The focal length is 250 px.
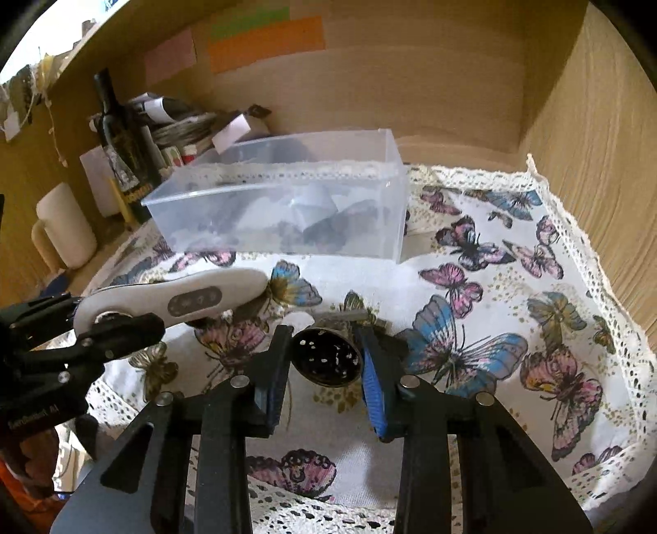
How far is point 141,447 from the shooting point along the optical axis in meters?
0.046

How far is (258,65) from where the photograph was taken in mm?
305

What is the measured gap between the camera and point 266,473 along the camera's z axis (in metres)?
0.103

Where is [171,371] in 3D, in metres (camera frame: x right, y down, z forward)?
(-0.111, 0.073, 0.154)

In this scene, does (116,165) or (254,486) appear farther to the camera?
(116,165)

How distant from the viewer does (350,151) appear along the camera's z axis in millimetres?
305

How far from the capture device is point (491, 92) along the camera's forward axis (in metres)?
0.247

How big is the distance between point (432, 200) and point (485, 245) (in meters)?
0.092

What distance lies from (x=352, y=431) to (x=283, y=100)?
1.462 feet

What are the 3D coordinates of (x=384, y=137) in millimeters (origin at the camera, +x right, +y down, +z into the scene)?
(76, -166, 274)

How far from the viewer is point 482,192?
0.908 feet

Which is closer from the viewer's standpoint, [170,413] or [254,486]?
[170,413]

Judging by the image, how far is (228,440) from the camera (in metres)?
0.052

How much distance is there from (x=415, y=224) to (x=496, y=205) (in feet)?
0.412

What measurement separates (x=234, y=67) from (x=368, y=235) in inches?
15.35

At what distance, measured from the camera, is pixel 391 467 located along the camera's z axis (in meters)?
0.100

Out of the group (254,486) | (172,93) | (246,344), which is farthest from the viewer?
(172,93)

